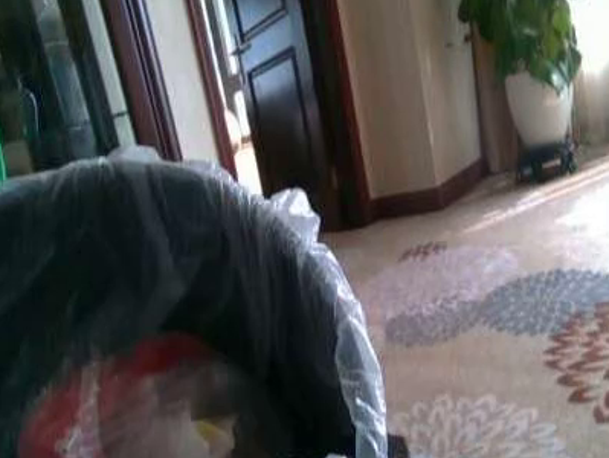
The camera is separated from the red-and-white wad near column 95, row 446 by 0.20 meters.
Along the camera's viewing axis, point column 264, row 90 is 3.11 meters out.
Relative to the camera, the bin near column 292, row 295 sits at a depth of 0.22 meters.
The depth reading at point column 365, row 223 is 2.74 meters.
